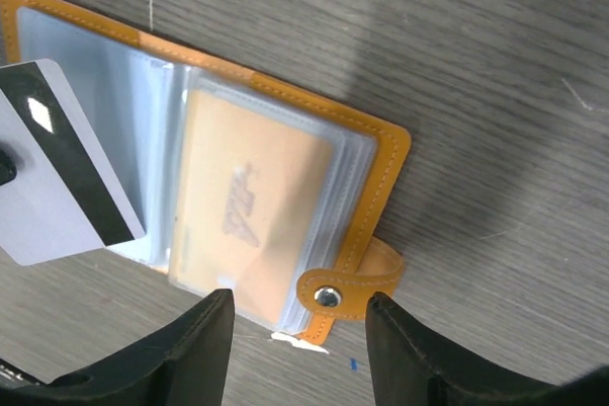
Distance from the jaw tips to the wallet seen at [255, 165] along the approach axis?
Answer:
3.8cm
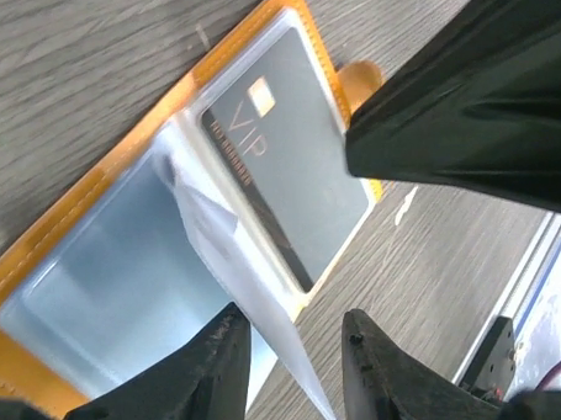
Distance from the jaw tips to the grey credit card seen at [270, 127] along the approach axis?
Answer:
6.7cm
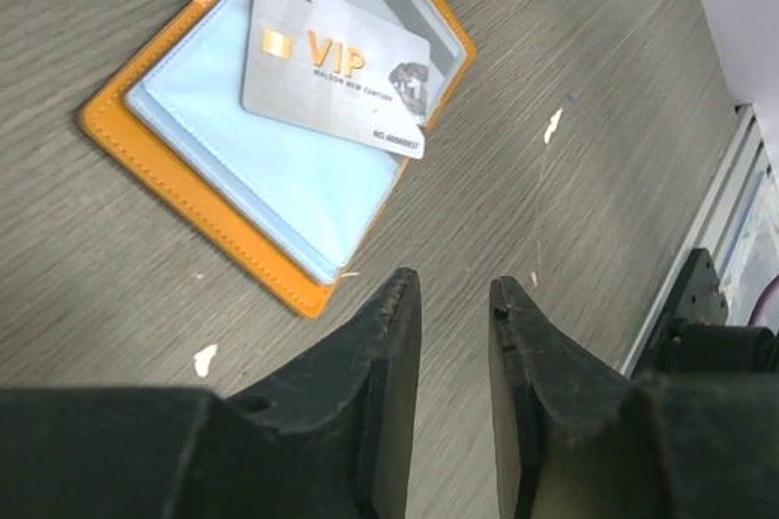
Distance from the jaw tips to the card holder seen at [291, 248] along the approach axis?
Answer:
5.3cm
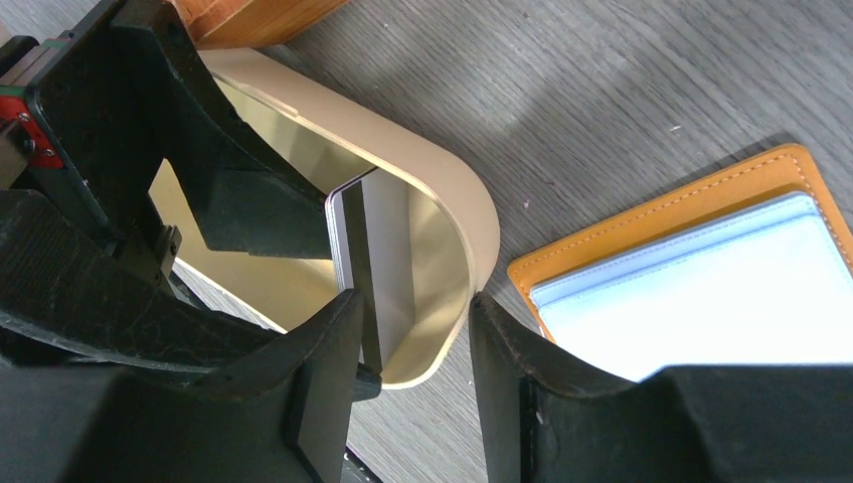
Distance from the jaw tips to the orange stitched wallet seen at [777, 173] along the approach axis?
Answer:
1.6cm
